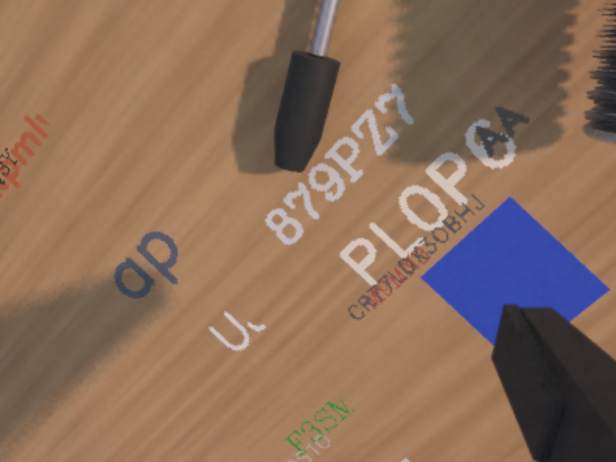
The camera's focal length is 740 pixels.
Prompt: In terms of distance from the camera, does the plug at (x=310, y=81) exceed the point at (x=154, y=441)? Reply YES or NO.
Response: NO.

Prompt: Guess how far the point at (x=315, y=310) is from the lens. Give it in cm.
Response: Depth: 16.4 centimeters.

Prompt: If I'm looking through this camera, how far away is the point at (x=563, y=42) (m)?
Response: Maybe 0.139 meters.

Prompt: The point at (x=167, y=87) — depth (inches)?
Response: It's roughly 6.1 inches from the lens.

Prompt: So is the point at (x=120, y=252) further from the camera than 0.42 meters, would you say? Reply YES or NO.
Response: NO.

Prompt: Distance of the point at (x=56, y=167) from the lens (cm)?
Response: Roughly 16.6 centimeters.

